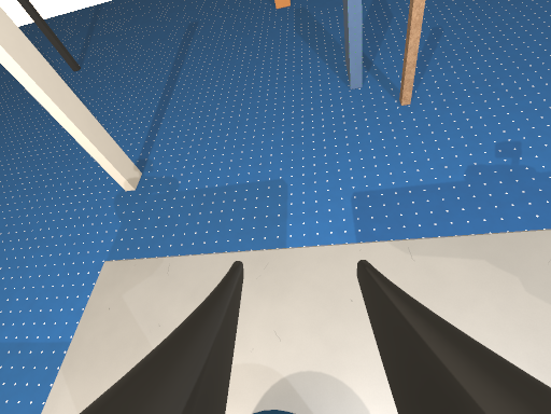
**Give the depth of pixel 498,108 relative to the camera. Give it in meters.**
1.34

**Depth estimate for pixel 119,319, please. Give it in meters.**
0.27

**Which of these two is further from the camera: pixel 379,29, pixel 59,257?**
pixel 379,29

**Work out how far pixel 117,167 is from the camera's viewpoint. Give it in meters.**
1.46

